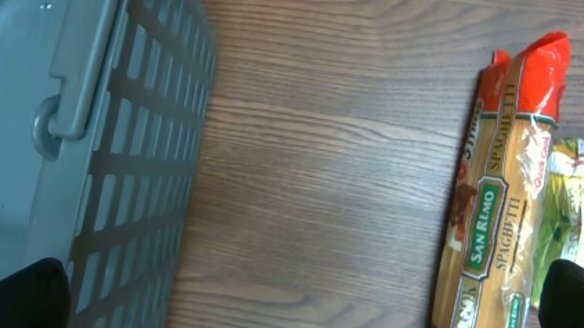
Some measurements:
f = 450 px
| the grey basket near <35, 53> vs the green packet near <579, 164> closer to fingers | The green packet. |
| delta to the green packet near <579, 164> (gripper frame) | Right 0.217 m, down 0.106 m and forward 0.226 m. |
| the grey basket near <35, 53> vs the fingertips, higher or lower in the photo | Higher. |
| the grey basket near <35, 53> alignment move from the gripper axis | Left 0.261 m and down 0.058 m. |
